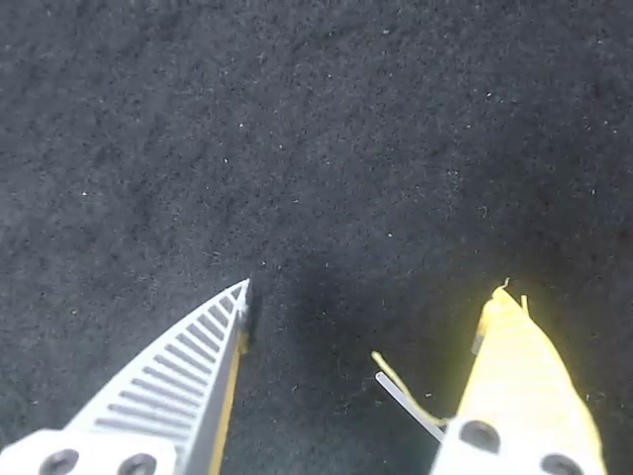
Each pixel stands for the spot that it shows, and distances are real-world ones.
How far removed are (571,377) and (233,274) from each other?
0.12 meters

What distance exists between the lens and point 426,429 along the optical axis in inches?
6.11

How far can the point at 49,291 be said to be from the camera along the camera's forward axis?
148mm

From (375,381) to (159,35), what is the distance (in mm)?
136

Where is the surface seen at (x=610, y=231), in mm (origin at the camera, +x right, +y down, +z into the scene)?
(107, 0, 159)

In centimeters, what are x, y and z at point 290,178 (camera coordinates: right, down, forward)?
(-0.5, -1.8, 15.2)

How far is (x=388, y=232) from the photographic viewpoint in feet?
0.51

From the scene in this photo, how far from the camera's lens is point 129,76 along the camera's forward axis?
0.15 m

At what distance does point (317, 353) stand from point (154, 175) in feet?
0.27

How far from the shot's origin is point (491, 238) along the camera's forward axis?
156mm

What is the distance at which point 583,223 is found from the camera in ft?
0.52

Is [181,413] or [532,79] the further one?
[532,79]

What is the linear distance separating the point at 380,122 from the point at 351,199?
0.092 feet

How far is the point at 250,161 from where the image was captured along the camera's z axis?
0.15 metres

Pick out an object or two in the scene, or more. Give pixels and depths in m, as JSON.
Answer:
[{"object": "bare black worktop", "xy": [297, 120], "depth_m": 0.152}]

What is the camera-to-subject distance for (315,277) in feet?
0.50

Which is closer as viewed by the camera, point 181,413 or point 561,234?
point 181,413
